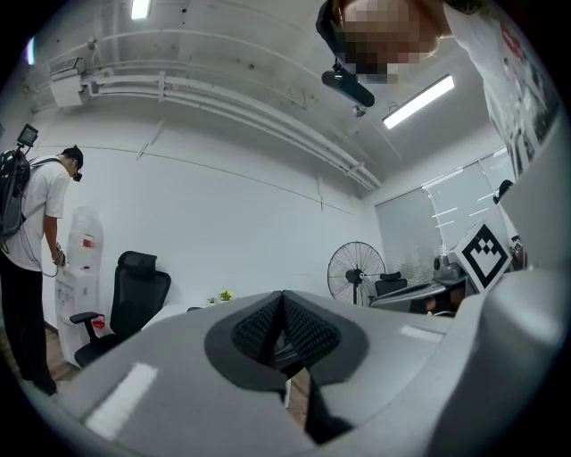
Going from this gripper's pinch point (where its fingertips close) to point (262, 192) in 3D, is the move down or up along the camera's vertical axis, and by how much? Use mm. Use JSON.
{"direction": "up", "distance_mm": 466}

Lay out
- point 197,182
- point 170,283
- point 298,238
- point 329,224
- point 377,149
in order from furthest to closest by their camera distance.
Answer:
1. point 377,149
2. point 329,224
3. point 298,238
4. point 197,182
5. point 170,283

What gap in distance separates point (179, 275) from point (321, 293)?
1623 mm

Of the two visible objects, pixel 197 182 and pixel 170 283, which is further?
pixel 197 182

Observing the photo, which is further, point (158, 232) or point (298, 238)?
point (298, 238)

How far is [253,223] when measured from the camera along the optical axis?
1.454 metres

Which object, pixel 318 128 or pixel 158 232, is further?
pixel 318 128

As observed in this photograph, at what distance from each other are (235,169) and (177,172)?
661 mm

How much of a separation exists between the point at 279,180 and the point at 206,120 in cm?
147.5

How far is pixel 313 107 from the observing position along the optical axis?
6.717ft

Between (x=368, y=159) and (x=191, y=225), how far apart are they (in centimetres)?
369.2

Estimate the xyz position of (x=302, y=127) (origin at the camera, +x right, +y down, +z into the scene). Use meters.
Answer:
(0.239, -1.262, 1.489)

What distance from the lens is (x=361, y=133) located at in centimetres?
238.7

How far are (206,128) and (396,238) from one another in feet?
12.153

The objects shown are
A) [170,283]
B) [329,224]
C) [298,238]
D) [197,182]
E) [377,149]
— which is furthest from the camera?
[377,149]

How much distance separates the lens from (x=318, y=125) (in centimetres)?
222.8

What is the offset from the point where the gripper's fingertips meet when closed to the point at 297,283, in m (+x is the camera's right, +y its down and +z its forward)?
(0.159, 0.633, 1.390)

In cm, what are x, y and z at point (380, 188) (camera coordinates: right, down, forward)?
(219.3, -82.7, 258.8)

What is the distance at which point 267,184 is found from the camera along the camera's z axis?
171.3cm

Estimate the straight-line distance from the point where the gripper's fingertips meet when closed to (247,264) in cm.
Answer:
127.9

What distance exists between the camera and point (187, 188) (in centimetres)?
118.2

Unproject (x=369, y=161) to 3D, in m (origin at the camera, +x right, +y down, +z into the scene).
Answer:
(2.140, -1.593, 2.800)

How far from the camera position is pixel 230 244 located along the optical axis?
1.264 m

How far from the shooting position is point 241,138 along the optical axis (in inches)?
68.60

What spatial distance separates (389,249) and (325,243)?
1514 mm

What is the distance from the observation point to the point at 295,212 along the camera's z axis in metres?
1.808

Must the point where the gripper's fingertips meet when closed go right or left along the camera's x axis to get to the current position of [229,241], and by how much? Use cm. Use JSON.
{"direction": "left", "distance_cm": 53.8}
